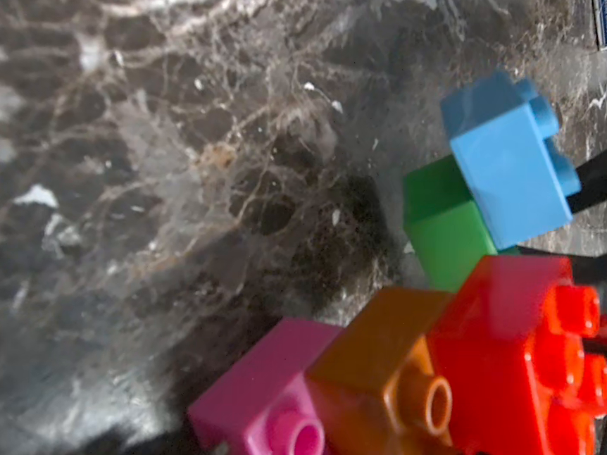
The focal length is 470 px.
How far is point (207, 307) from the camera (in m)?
0.10
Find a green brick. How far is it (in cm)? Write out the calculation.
Position in the image: (441, 221)
Edge pixels: (410, 241), (479, 210)
Span in the image = sqrt((479 - 410)^2 + (241 - 210)^2) = 76 px
Physical span ≈ 1.9 cm
Depth = focal length * physical span / span in the image = 470 * 1.9 / 76 = 11.8 cm
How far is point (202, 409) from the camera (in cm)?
9.4
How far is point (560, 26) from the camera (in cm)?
32.7
